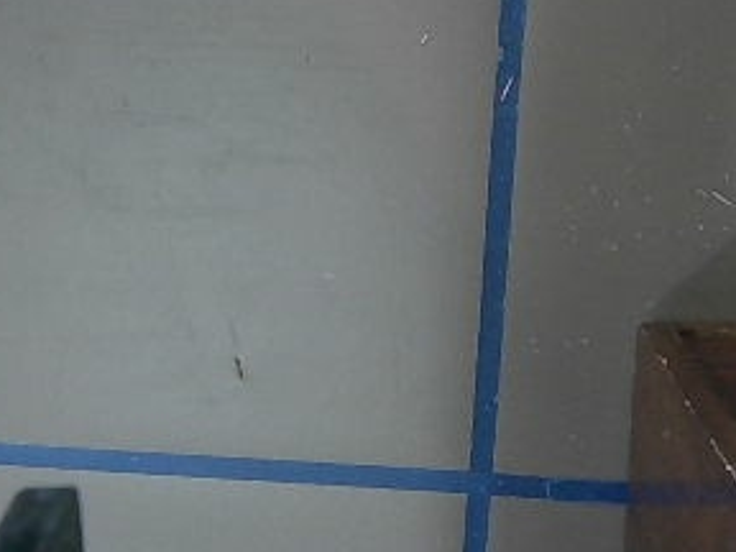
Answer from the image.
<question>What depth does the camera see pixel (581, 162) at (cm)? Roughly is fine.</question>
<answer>47 cm.</answer>
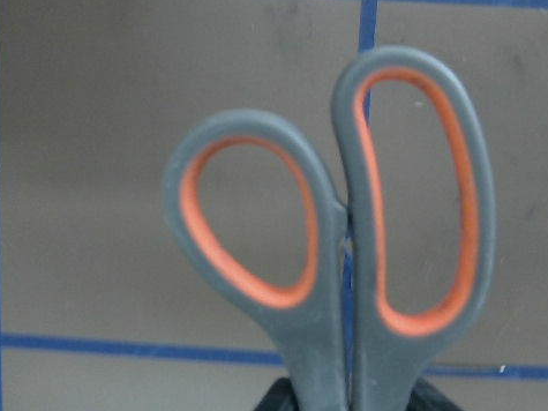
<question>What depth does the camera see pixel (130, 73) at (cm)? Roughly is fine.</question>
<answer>35 cm.</answer>
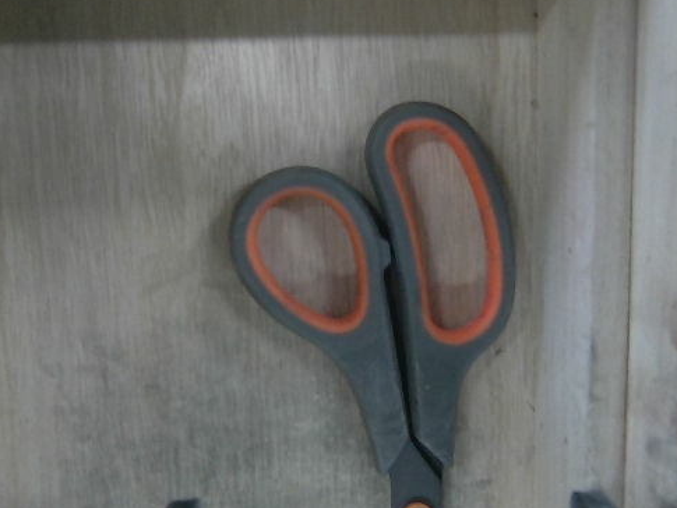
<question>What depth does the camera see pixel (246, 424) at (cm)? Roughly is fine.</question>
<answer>19 cm.</answer>
